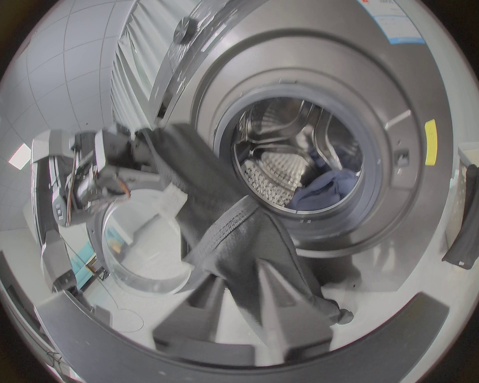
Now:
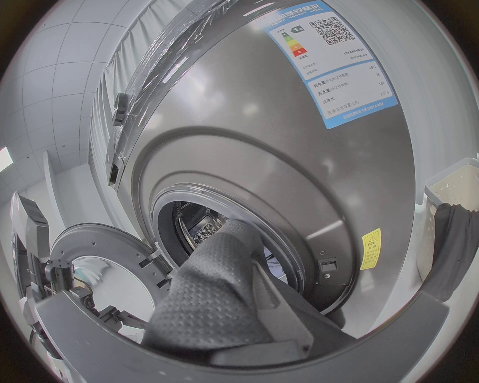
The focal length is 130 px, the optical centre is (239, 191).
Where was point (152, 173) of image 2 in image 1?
[223, 85]
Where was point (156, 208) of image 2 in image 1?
[223, 122]
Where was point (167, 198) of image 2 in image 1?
[241, 103]
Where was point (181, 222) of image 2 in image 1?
[235, 152]
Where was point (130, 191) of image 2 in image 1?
[187, 115]
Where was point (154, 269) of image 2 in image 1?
hidden
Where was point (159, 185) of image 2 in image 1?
[231, 95]
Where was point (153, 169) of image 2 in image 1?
[225, 80]
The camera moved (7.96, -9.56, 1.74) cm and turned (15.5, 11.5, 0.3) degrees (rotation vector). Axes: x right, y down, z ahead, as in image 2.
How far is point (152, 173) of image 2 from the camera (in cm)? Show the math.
Same point in image 1: (223, 85)
Lens distortion: too large to triangulate
Depth by eye ≈ 19.3 cm
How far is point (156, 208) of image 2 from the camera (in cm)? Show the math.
Same point in image 1: (223, 122)
Lens distortion: too large to triangulate
Depth by eye ≈ 21.3 cm
